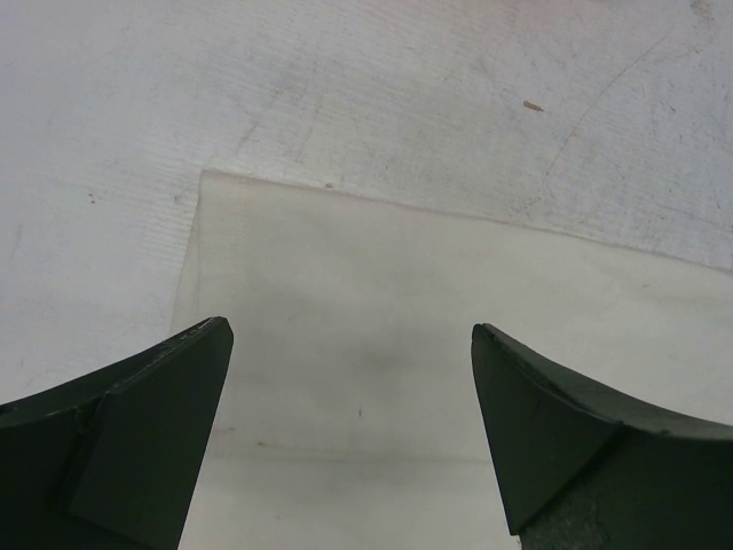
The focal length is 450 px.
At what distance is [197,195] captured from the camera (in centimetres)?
22.0

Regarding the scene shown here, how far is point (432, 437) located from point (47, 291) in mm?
201

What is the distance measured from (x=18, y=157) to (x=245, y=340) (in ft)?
0.44

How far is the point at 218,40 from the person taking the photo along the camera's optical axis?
0.22 meters

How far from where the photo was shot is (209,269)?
22.0 cm

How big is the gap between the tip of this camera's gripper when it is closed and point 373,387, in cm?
9.1

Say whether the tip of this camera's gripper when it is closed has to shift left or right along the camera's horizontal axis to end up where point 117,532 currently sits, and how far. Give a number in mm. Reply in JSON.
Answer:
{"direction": "left", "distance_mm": 42}

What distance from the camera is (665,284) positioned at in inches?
10.22

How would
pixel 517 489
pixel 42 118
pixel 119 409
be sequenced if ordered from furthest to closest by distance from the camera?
pixel 42 118 → pixel 517 489 → pixel 119 409

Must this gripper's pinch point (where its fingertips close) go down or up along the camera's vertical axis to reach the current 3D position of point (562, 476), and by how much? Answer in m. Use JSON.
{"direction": "down", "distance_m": 0.019}

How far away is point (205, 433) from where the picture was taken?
13.0cm

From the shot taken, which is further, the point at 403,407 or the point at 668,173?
the point at 668,173

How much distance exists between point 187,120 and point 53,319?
113mm

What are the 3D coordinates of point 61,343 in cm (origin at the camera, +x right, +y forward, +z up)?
(-14.2, 20.9, -3.0)

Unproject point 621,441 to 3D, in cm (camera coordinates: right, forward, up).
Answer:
(3.6, 6.3, -2.3)

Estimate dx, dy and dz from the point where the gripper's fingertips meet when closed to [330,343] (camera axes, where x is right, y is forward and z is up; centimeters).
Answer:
(-1.2, 7.9, -1.5)

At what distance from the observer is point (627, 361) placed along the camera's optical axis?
254 mm

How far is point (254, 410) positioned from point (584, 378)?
0.548 ft

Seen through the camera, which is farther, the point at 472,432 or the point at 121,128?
the point at 472,432

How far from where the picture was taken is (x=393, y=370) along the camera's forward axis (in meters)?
0.23

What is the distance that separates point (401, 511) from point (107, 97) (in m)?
0.25

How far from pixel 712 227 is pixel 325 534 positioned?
282mm

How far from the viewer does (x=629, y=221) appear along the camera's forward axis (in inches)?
10.17

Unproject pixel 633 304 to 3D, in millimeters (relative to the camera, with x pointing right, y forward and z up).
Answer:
(154, 255, -14)

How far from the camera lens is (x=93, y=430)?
0.08 meters

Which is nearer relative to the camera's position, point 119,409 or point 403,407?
point 119,409

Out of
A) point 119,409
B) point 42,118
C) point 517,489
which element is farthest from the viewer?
point 42,118
